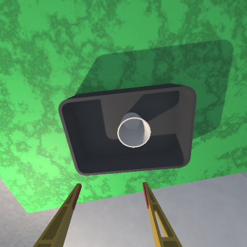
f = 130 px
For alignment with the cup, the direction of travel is right.
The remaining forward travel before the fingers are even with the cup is 22 cm.
